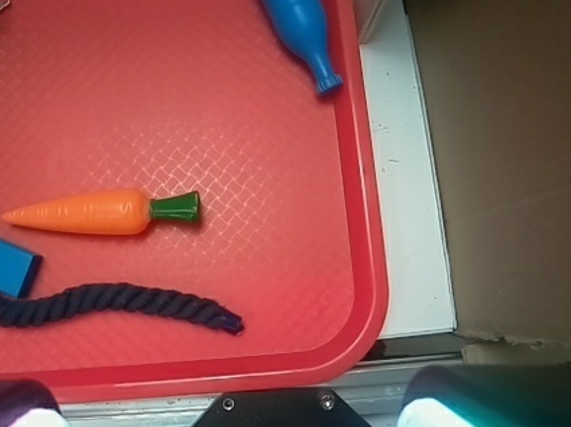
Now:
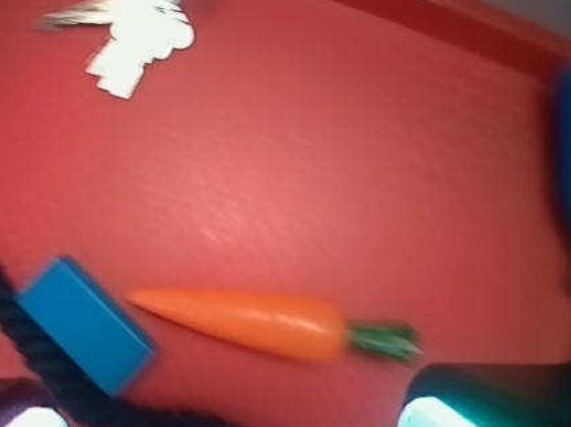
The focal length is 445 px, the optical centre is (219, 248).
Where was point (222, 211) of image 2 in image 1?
[53, 151]
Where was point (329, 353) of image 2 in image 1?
[153, 209]
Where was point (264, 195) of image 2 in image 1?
[76, 129]
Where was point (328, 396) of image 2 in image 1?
[172, 242]
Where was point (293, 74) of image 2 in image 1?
[67, 44]
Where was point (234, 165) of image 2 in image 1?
[50, 119]
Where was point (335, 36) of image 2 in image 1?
[86, 8]
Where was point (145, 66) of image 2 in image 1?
out of view
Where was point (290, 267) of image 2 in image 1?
[112, 168]
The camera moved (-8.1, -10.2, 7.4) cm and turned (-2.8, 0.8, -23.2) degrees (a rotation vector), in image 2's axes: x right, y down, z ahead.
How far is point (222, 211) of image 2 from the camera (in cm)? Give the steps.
Same point in image 1: (53, 151)
Lens distortion: small
With the camera's turn undone = (53, 151) rotated by (2.8, -0.8, 23.2) degrees = (101, 68)
Parallax in y = 68 - 211 = -143 px
Pixels from centre = 68 - 248 = -180 px
Depth = (focal length * move down - pixels from centre * move ahead) / parallax = (445 * (-10.2) - (-180) * 7.4) / (-143) = (-4539 - (-1332)) / (-143) = -3207 / (-143) = 22.4 cm
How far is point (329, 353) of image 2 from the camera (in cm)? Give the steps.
Same point in image 1: (153, 209)
Lens distortion: small
With the camera's turn undone = (153, 209) rotated by (2.8, -0.8, 23.2) degrees = (172, 163)
Parallax in y = 163 - 353 = -190 px
Pixels from centre = 163 - 248 = -85 px
Depth = (focal length * move down - pixels from centre * move ahead) / parallax = (445 * (-10.2) - (-85) * 7.4) / (-190) = (-4539 - (-629)) / (-190) = -3910 / (-190) = 20.6 cm
